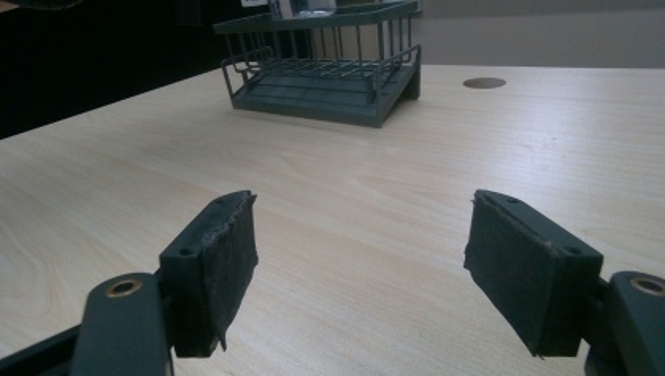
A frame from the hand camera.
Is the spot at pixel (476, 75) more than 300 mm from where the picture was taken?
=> yes
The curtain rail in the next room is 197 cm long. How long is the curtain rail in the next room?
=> The curtain rail in the next room is 197 cm long.
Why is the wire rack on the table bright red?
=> The rack isn't bright red; it is a dark grey-green colour.
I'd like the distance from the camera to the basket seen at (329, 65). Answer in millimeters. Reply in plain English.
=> Roughly 456 mm from the viewpoint.
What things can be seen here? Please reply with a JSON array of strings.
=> ["gripper fingers", "table", "dark wire rack", "round spot on the table", "wall"]
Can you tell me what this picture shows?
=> A robot gripper's two dark fingers are held open over a light wood-grain table, with a dark wire rack standing towards the back.
